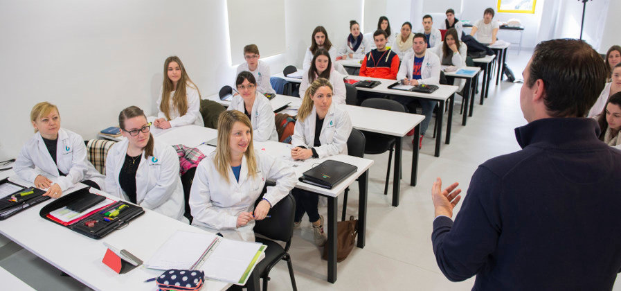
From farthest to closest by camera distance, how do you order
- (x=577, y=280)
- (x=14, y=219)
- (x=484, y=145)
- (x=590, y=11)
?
(x=590, y=11)
(x=484, y=145)
(x=14, y=219)
(x=577, y=280)

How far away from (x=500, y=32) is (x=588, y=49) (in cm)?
1299

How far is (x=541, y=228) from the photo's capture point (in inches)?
38.9

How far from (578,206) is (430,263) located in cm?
222

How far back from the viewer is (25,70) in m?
3.44

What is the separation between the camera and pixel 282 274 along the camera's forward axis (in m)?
2.94

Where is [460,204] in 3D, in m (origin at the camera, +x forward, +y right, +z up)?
(3.77, 1.44, -0.57)

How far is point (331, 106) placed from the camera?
3.43 metres

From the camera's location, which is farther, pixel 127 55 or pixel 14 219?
pixel 127 55

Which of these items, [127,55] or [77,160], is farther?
[127,55]

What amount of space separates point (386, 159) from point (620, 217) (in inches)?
158

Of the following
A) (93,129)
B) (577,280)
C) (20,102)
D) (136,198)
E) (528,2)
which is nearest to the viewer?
(577,280)

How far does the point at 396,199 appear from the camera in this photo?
151 inches

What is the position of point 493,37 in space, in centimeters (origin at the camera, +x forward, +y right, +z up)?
(817, 382, 226)

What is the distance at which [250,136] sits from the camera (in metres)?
2.49

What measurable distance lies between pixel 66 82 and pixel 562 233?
4144 mm

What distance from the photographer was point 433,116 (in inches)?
257

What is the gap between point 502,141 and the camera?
17.7 feet

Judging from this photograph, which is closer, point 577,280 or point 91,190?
point 577,280

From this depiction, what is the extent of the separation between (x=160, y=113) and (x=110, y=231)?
96.1 inches

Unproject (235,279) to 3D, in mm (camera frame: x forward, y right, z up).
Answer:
(1697, -323, -579)

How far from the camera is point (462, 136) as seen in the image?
5621mm

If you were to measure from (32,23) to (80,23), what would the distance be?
43cm
